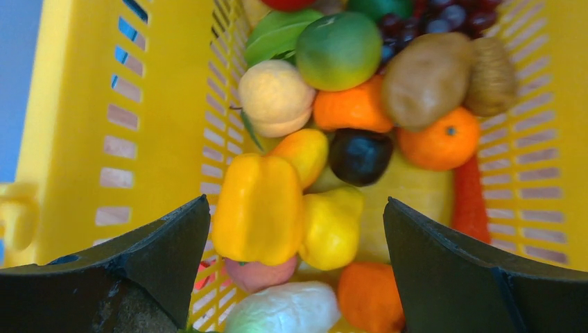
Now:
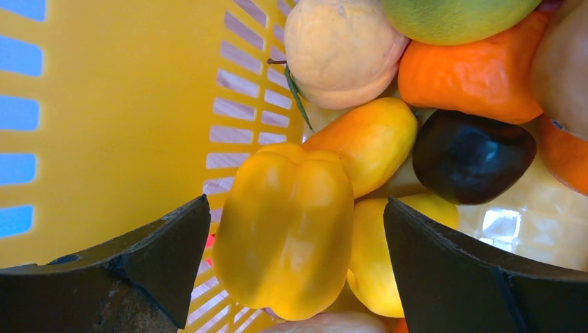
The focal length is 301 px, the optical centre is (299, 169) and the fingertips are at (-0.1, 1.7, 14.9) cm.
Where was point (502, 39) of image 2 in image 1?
[364, 87]
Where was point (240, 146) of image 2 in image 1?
[218, 165]
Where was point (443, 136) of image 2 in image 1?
[345, 143]
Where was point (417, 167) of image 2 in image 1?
[333, 167]
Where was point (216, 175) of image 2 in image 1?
[207, 182]
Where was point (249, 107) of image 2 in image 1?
[221, 138]
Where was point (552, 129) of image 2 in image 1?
[399, 133]
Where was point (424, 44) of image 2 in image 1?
[325, 91]
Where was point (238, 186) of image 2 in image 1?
[229, 182]
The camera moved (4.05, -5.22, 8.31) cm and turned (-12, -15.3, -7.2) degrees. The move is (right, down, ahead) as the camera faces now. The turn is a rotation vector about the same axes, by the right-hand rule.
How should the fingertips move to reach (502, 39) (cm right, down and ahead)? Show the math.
Match in image 1: (364, 87)
Lens distortion: small
Without the rotation = (364, 87) rotated by (12, 15.3, 7.2) degrees = (483, 16)
Disparity in y = 16 − 39 = -23 px
Pixels from centre = 16 − 169 = -153 px
Depth = (focal length × move down − pixels from centre × move ahead) ÷ disparity = (301 × (-5.22) − (-153) × 8.31) ÷ (-23) = (-1571.22 − (-1271.43)) ÷ (-23) = -299.79 ÷ (-23) = 13.0 cm
Right of the camera ≈ 8.9 cm
Down from the camera ≈ -5.7 cm
Offset = (right, down, depth) − fingertips = (8.9, -5.7, 13.0) − (-0.1, 1.7, 14.9) = (9.0, -7.4, -1.9) cm
If I closed now, would that point be between the fingertips? no
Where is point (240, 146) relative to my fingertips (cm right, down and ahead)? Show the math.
Match in image 1: (218, 165)
Lens distortion: small
Without the rotation = (218, 165) rotated by (12, 15.3, 7.2) degrees = (304, 97)
Disparity in x = 304 − 240 = 64 px
Pixels from centre = 304 − 299 = 5 px
Depth = (focal length × move right − pixels from centre × move ahead) ÷ disparity = (301 × 4.05 − 5 × 8.31) ÷ 64 = (1219.05 − 41.55) ÷ 64 = 1177.5 ÷ 64 = 18.4 cm
Right of the camera = (x − centre x) × depth ÷ focal length = (240 − 299) × 18.4 ÷ 301 = -3.6 cm
Down from the camera = (y − centre y) × depth ÷ focal length = (146 − 169) × 18.4 ÷ 301 = -1.4 cm
Offset = (right, down, depth) − fingertips = (-3.6, -1.4, 18.4) − (-0.1, 1.7, 14.9) = (-3.5, -3.1, 3.5) cm
If I closed now, would that point be between the fingertips? no
